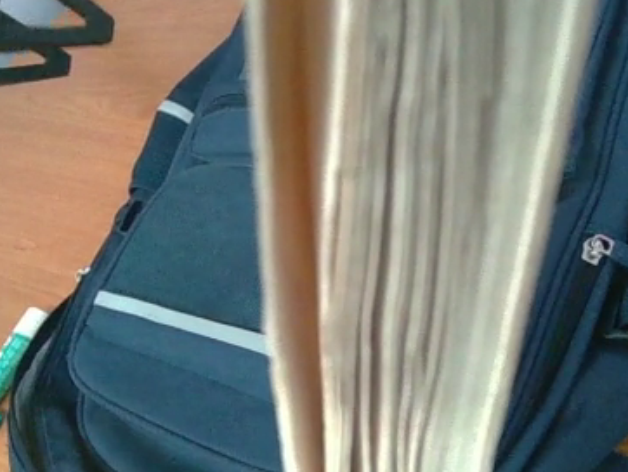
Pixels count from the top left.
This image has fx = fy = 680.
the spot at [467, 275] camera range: 53 mm
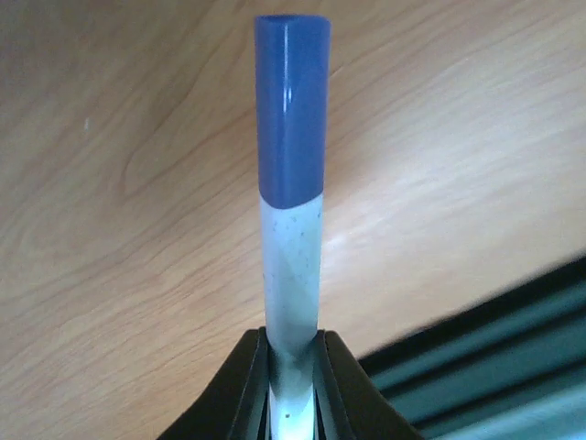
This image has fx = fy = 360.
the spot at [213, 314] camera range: 166 mm
